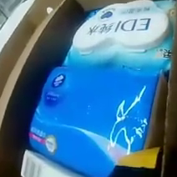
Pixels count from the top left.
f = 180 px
What's the depth to the point at (133, 118)?
A) 26.7 centimeters
B) 12.4 centimeters
C) 57.7 centimeters

B

The point at (24, 51) is how far from the point at (40, 119)?
A) 18.6 centimeters
B) 32.2 centimeters

A

i need the depth for the point at (105, 105)
A) 7.4 centimeters
B) 14.1 centimeters

B

closer to camera: the point at (111, 108) or the point at (63, 105)?
A) the point at (111, 108)
B) the point at (63, 105)

A

